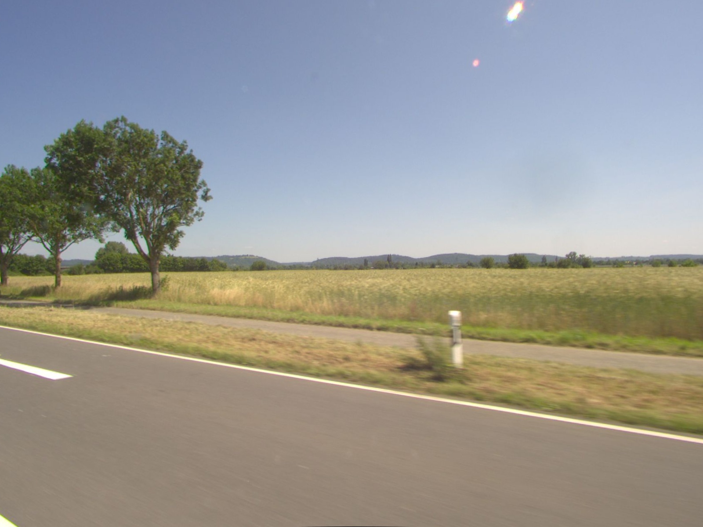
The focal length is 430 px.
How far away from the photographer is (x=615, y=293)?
1143 cm

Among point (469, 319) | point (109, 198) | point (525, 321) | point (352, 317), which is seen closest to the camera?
point (525, 321)

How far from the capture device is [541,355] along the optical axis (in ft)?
29.4

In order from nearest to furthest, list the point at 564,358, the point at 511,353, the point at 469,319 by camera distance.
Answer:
the point at 564,358 < the point at 511,353 < the point at 469,319

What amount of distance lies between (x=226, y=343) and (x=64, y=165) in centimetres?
1989

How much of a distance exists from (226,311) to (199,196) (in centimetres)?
1203

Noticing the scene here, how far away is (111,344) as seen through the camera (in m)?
9.44

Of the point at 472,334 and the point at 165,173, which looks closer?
the point at 472,334

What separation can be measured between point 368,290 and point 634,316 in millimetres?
8878

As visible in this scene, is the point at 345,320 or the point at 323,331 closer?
the point at 323,331

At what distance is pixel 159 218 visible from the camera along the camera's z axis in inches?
956

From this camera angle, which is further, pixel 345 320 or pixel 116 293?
pixel 116 293

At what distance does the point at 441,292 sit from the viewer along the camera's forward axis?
14.5 m

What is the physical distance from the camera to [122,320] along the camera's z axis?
45.3 feet

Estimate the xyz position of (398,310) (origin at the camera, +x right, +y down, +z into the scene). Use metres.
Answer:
(1.64, 1.60, 15.12)

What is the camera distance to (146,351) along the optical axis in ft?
28.1

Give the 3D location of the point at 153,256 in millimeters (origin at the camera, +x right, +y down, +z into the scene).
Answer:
(-10980, -366, 23918)

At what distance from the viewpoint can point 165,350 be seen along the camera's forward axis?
29.3ft

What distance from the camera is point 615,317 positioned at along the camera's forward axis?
11387mm

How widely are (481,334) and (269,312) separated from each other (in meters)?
9.05

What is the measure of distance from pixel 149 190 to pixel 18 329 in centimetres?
1144

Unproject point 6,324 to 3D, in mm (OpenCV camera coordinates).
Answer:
(-10443, 1786, 13070)

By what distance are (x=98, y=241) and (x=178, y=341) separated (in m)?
31.5
